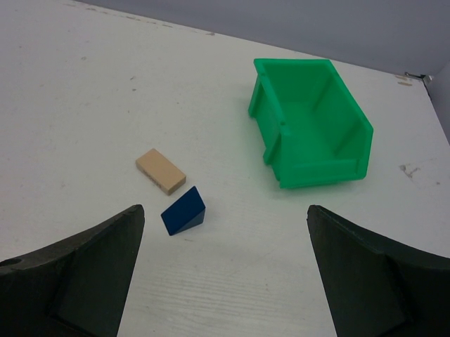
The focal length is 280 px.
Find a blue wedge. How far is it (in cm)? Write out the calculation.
Location: (183, 211)
Edge pixels: (177, 200), (191, 227)
Size in pixels = √((191 - 177)² + (227 - 200)²) = 30 px
True size ≈ 3.4 cm
Distance = focal length × true size / size in pixels = 280 × 3.4 / 30 = 31.7 cm
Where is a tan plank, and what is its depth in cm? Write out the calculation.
Location: (161, 170)
Edge pixels: (143, 154), (179, 187)
Size in pixels = √((179 - 143)² + (187 - 154)²) = 49 px
True size ≈ 6.1 cm
Distance = focal length × true size / size in pixels = 280 × 6.1 / 49 = 34.9 cm
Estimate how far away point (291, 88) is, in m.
0.428
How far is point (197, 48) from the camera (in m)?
0.481
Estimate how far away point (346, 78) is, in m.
0.518
